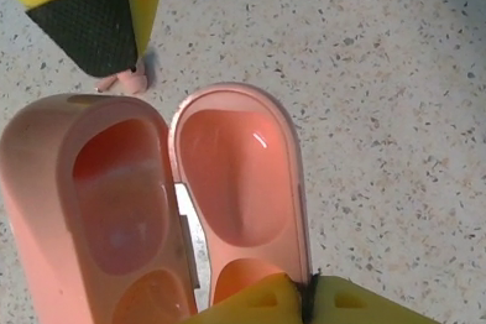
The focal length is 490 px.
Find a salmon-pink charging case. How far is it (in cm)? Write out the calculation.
Location: (90, 166)
Edge pixels: (20, 257), (302, 178)
Size in pixels = sqrt((302 - 20)^2 + (257 - 178)^2) = 293 px
Actual size: about 5.5 cm
Depth = focal length * actual size / size in pixels = 490 * 5.5 / 293 = 9.2 cm
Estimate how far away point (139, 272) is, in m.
0.10
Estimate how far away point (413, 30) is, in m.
0.24
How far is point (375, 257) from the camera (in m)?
0.23
